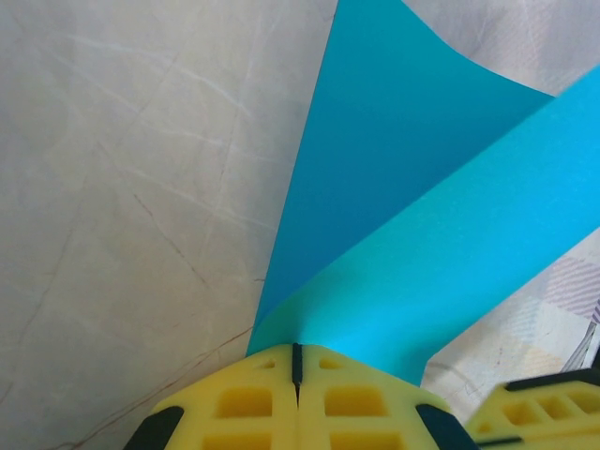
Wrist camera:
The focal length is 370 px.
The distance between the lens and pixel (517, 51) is 128 mm.
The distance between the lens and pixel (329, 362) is 80 mm.
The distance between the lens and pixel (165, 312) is 67 mm.
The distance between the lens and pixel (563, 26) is 148 mm.
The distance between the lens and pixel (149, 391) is 70 mm.
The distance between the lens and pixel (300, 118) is 75 mm.
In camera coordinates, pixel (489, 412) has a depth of 126 mm.
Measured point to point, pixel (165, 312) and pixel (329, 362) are 36 mm apart.
